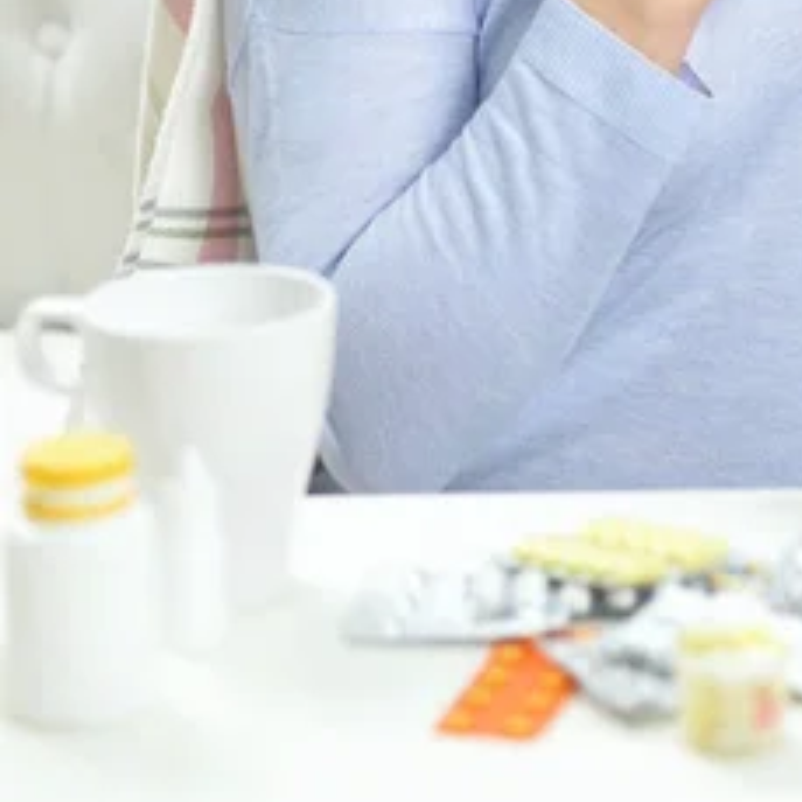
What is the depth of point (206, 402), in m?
1.380
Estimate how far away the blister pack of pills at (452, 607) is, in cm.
136.8
